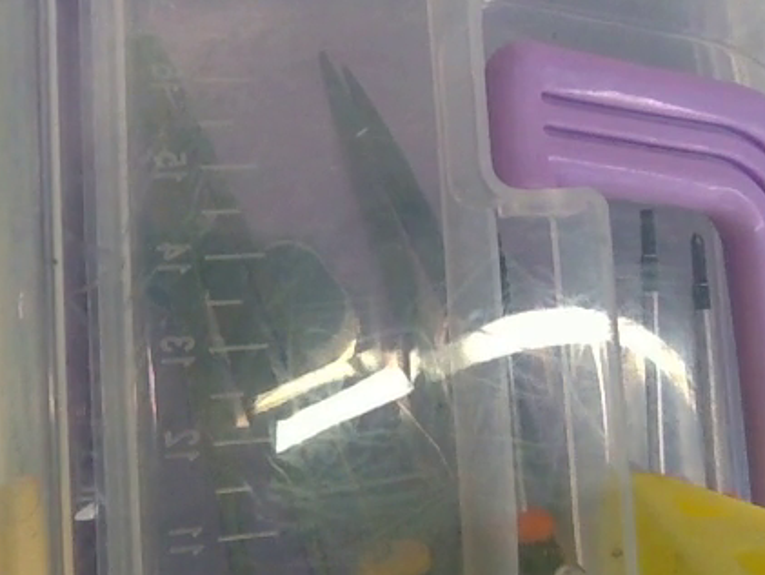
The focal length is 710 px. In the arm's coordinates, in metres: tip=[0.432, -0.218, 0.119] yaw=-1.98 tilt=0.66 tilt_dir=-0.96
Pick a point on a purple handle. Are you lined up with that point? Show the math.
Purple handle: at (625, 131)
Where the gripper would land if it went straight down: (171, 421)
Error right in the image ~ 0.056 m
Error up in the image ~ 0.056 m
Image right, in the arm's axes = (cos(yaw), sin(yaw)) = (cos(-1.98), sin(-1.98)) = (-0.398, -0.917)
Image up, in the arm's axes = (-sin(yaw), cos(yaw)) = (0.917, -0.398)
Move = error right * image right + error up * image up = 0.056 * (-0.398, -0.917) + 0.056 * (0.917, -0.398) = (0.029, -0.074) m
New position = tip + move = (0.432, -0.218) + (0.029, -0.074) = (0.461, -0.292) m
Distance to move = sqrt(0.029**2 + (-0.074)**2) = 0.079 m
Lined up (within 0.02 m)? 0.079 >= 0.02, so no
